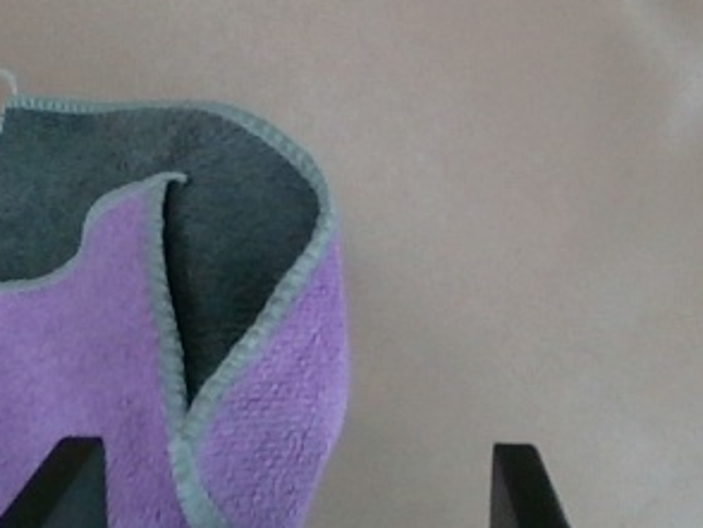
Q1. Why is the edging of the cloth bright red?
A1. It is not red; it is grayish green.

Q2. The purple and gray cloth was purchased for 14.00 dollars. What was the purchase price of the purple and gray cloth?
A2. 14.00 dollars

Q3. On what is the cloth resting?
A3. The cloth is resting on a plain beige surface.

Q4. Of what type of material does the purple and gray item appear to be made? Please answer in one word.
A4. Fabric

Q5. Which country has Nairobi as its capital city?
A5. Nairobi is the capital city of Kenya.

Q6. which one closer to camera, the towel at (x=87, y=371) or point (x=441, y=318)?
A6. In the depth comparison of the towel at (x=87, y=371) and point (x=441, y=318), the closer one is the towel at (x=87, y=371).

